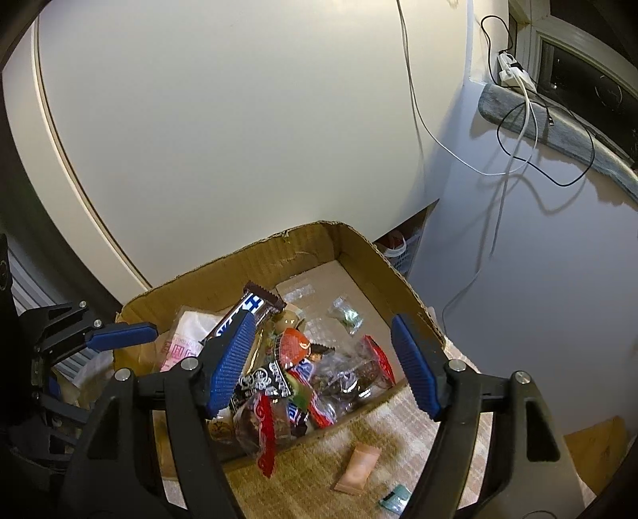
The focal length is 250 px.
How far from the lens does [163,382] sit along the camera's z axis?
0.06m

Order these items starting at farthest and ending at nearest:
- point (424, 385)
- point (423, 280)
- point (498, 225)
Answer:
point (423, 280) > point (498, 225) > point (424, 385)

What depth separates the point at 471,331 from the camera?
656 mm

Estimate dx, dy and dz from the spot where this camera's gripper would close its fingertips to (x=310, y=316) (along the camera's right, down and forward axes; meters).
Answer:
(-0.010, 0.028, 0.109)

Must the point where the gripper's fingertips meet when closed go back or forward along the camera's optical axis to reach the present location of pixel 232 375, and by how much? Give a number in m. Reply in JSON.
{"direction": "back", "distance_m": 0.048}

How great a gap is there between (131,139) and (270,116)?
0.452 feet

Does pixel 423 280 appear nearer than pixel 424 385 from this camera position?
No

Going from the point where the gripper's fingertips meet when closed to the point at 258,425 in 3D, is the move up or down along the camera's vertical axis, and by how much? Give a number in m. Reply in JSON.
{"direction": "down", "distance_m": 0.065}

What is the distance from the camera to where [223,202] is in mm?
245

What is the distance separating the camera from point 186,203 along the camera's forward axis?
217 millimetres

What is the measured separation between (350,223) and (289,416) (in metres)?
0.32

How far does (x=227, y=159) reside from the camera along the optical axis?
0.22 meters

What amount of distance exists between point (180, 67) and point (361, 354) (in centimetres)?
27.9

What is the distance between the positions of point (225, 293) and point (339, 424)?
0.567ft

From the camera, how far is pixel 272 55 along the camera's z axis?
173 mm

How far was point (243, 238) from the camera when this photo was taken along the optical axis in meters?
0.29

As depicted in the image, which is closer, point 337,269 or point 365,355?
point 365,355

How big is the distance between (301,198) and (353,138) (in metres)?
0.11

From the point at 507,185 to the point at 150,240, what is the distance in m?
0.62

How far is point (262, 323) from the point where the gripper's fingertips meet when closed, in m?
0.08

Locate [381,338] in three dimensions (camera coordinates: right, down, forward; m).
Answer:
(0.059, 0.082, 0.220)

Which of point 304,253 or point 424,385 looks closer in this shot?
point 424,385

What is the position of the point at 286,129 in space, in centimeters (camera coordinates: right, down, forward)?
(-3.6, -13.0, 23.8)

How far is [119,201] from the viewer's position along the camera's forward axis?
166 mm

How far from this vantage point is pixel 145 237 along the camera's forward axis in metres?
0.20

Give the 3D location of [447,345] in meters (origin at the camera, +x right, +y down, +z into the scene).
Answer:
(0.127, 0.093, 0.209)

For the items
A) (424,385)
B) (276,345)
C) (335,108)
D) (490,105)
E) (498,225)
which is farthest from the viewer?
(498,225)
